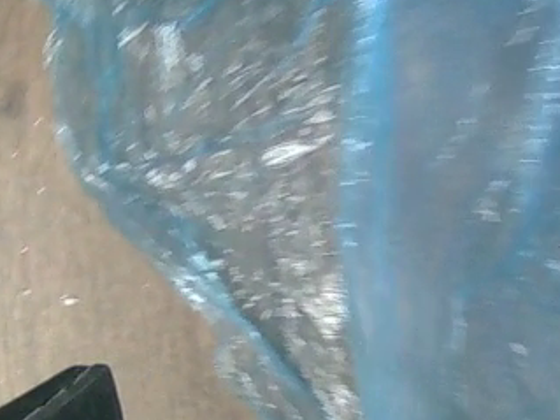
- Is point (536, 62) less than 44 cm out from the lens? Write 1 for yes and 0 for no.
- 1
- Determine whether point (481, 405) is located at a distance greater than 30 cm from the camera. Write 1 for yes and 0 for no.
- 0
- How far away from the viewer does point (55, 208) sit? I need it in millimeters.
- 268 mm
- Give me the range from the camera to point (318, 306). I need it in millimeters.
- 259 mm
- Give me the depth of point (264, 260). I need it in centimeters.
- 26.3 cm
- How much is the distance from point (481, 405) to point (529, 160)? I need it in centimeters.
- 10.0 cm
